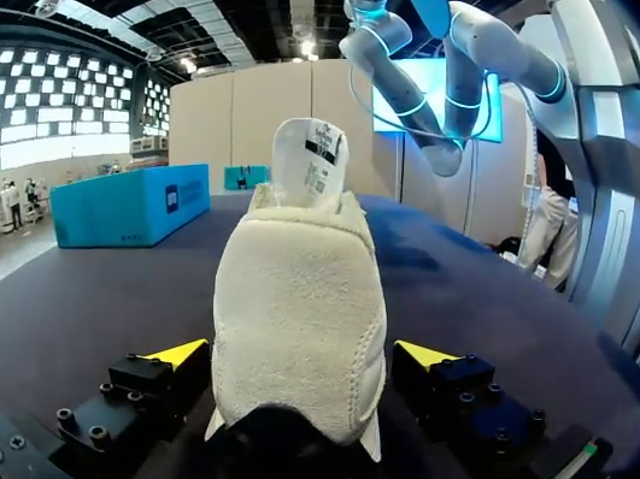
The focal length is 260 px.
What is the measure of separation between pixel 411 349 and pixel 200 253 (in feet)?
1.160

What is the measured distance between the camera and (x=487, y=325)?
20.5 centimetres

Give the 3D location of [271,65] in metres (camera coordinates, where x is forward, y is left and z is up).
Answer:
(1.978, 0.426, 1.659)

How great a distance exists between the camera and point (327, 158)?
7.14 inches

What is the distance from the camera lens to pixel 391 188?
7.257 ft

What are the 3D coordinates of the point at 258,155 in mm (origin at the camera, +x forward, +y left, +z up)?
(2270, 571, 796)

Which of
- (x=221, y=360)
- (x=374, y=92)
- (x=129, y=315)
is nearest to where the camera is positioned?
(x=221, y=360)

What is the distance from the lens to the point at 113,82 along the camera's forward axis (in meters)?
4.037

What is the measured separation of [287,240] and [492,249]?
2.782 meters

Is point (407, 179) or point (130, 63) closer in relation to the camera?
point (407, 179)

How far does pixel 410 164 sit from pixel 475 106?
1.796 metres

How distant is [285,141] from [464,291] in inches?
10.35

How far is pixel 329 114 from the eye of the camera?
2.077 metres

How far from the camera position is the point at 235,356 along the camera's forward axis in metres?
0.058

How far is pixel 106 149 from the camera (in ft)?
15.001

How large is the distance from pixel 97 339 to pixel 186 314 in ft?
0.318

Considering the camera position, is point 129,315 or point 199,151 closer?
point 129,315

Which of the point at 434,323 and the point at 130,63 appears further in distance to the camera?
the point at 130,63

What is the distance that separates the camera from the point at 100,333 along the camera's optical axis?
6.22 inches

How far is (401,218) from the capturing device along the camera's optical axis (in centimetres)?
64.1

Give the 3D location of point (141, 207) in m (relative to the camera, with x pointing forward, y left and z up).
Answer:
(0.356, 0.302, 0.058)

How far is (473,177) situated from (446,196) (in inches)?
13.94

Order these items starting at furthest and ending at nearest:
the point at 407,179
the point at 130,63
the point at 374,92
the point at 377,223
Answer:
the point at 130,63, the point at 407,179, the point at 374,92, the point at 377,223
